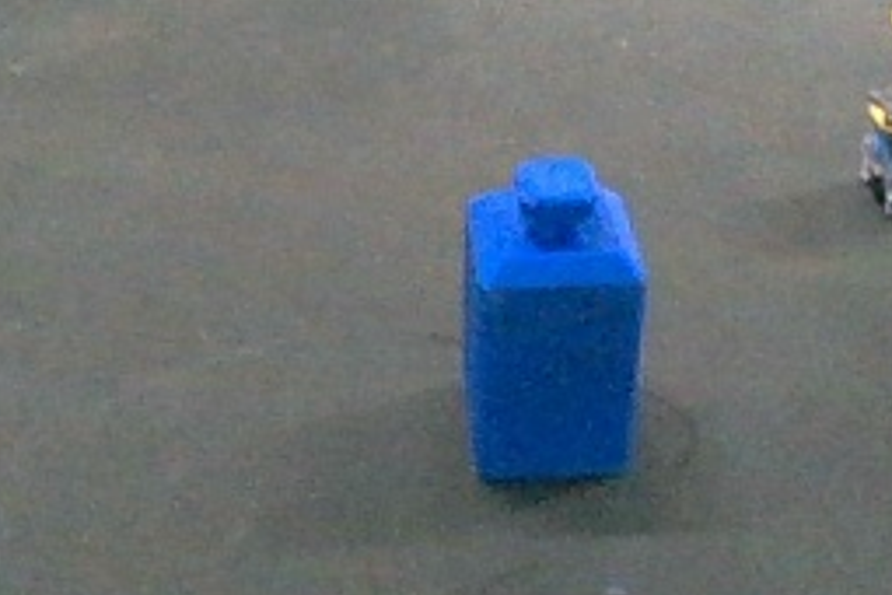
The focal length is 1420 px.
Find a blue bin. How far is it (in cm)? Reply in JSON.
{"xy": [554, 267], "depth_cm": 38.1}
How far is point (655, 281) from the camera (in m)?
0.498
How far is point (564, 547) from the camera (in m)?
0.390
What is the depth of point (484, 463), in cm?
41.0
